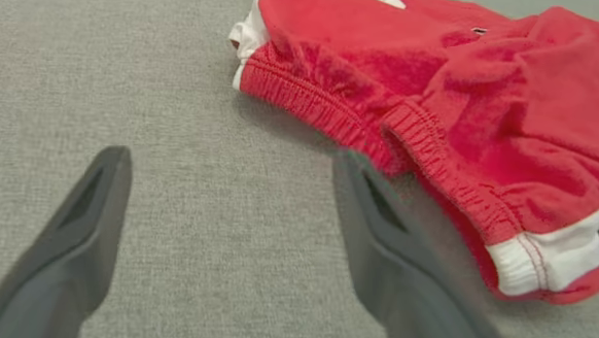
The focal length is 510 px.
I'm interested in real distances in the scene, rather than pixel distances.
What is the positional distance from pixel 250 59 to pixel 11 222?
0.432 ft

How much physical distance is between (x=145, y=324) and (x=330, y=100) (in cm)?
13.1

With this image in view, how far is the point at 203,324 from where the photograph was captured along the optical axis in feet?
0.598

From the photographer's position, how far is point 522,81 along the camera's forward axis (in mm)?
246

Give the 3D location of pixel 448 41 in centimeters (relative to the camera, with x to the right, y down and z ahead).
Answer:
(8.1, -7.1, 28.8)

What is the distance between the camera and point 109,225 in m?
0.086

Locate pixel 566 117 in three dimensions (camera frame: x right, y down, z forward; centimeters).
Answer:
(12.8, -2.6, 26.4)

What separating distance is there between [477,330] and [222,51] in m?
0.259

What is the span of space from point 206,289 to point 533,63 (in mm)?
194

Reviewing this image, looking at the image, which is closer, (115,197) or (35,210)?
(115,197)

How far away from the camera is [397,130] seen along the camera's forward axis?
214 millimetres

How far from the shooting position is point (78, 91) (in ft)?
0.816

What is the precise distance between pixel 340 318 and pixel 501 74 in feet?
0.426

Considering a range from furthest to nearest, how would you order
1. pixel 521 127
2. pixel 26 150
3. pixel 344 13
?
pixel 344 13, pixel 521 127, pixel 26 150

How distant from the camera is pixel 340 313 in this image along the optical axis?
19.8 cm

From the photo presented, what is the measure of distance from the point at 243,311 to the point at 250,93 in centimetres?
10.8

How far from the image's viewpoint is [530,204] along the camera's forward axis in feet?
0.679

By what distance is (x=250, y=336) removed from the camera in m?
0.184

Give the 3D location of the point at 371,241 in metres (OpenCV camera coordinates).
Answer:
(0.011, 0.011, 0.084)

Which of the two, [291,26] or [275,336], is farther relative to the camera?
[291,26]

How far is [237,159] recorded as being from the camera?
0.783 ft

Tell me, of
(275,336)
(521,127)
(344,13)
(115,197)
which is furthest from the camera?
(344,13)

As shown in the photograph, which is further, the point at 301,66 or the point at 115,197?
the point at 301,66
